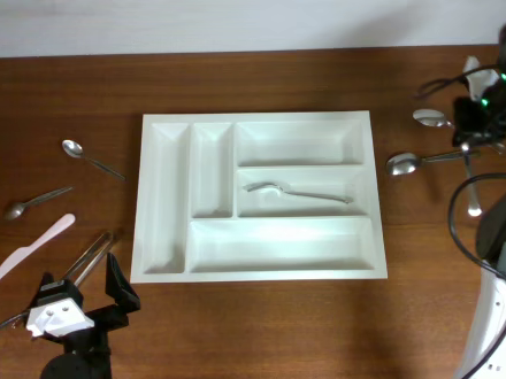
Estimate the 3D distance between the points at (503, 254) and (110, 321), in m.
0.506
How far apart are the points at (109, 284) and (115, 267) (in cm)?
5.2
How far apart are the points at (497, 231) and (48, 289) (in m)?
0.607
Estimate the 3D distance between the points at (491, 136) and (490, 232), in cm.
25.5
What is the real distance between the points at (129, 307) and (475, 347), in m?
0.464
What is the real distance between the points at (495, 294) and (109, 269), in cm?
50.1
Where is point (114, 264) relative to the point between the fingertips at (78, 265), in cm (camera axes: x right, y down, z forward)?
5.4, -0.3, -0.8
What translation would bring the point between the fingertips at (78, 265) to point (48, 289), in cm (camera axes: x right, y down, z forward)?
-4.3, 3.5, -0.2
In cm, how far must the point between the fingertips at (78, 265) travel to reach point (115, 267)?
5.6
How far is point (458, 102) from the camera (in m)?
0.833
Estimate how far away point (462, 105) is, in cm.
83.2
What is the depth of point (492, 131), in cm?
82.0
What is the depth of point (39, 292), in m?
0.732
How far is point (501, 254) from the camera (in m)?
0.620
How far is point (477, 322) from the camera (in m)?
0.674
